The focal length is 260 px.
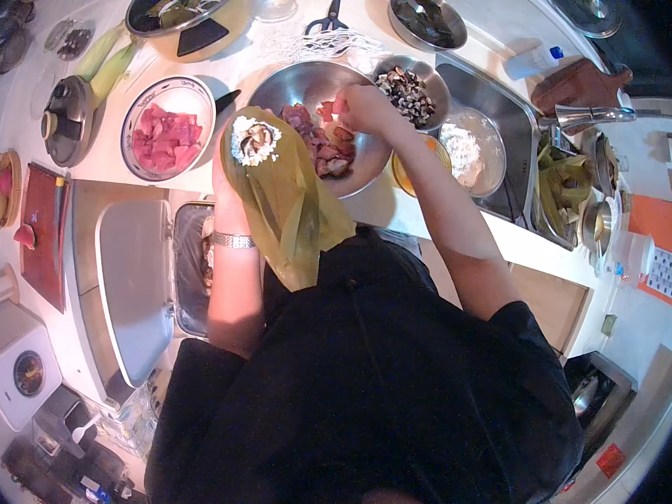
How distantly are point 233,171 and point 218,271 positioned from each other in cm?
12.5

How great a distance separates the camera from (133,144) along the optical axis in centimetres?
33.5

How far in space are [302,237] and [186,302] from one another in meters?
0.53

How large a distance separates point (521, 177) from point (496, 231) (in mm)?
221

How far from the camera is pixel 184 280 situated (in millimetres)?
584

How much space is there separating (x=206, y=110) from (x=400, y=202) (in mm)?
423

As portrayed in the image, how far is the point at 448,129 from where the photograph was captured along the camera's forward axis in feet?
2.38

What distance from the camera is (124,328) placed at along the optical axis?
0.48 meters

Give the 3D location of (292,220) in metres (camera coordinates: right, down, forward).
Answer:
(-0.041, -0.030, 0.237)

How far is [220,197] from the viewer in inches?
11.00

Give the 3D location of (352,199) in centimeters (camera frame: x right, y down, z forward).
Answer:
(3.5, -10.9, 52.6)

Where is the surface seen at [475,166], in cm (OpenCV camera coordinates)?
(47.4, -28.4, 74.2)

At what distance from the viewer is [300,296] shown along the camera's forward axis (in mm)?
310

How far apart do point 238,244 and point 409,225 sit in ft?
1.18

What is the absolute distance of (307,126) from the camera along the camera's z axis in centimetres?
44.3

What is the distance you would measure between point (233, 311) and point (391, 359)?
8.20 inches

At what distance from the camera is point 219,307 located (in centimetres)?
30.4

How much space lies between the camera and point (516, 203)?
614 millimetres
